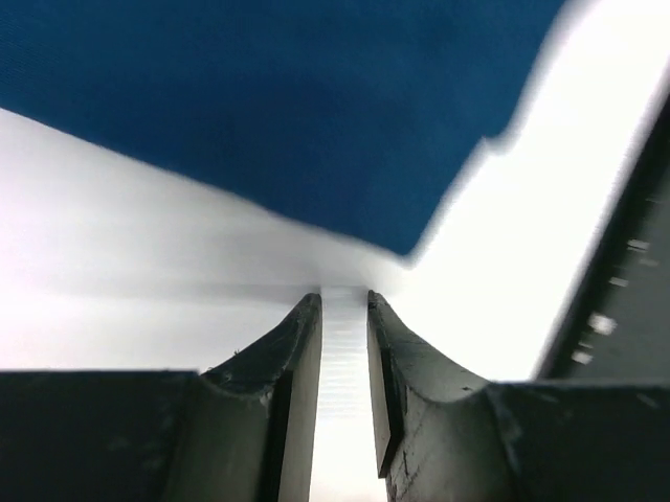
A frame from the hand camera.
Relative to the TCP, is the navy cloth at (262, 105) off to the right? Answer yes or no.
no
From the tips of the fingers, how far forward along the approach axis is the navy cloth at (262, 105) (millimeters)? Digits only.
22
